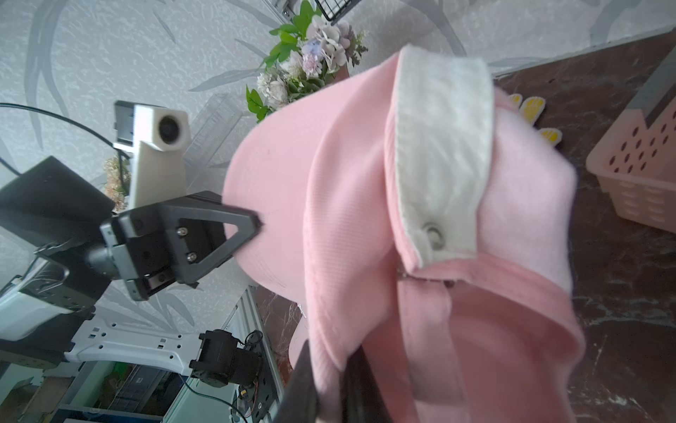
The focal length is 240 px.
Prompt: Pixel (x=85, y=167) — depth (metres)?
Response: 0.596m

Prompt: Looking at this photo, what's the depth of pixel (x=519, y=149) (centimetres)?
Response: 8.0cm

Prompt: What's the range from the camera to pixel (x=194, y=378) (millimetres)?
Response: 454mm

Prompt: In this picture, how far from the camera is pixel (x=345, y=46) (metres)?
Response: 0.404m

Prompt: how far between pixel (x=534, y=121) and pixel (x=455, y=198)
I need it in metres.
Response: 0.397m

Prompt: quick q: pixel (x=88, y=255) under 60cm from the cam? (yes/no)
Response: yes

